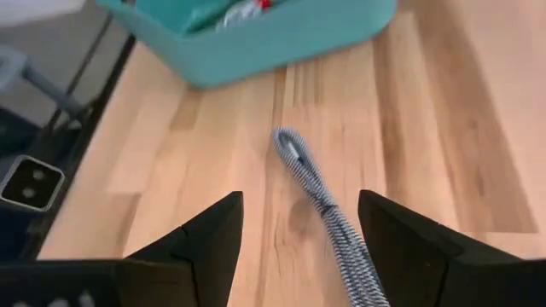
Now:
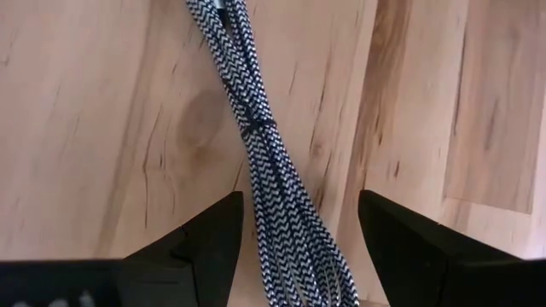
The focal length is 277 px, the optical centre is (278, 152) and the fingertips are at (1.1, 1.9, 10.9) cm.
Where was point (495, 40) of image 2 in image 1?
[462, 132]
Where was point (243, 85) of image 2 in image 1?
[317, 190]
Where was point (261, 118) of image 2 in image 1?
[330, 204]
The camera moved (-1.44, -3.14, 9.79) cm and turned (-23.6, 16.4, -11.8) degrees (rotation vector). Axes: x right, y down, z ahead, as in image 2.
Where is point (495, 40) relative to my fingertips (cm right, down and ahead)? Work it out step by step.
Same point in image 1: (462, 132)
Lens distortion: small
With the camera's turn undone = (462, 132) rotated by (23.6, -16.4, 11.8) degrees = (386, 49)
Disparity in x = 386 - 495 = -109 px
Pixels from centre = 386 - 278 = 108 px
Depth = (focal length * move right - pixels from centre * move ahead) / disparity = (277 * (-1.44) - 108 * 9.79) / (-109) = (-398.88 - 1057.32) / (-109) = -1456.2 / (-109) = 13.4 cm
Right of the camera ≈ 10.7 cm
Down from the camera ≈ -5.5 cm
From the fingertips = (right, down, depth) - fingertips = (10.7, -5.5, 13.4) - (1.1, 1.9, 10.9) = (9.6, -7.4, 2.5) cm
Between the fingers? no
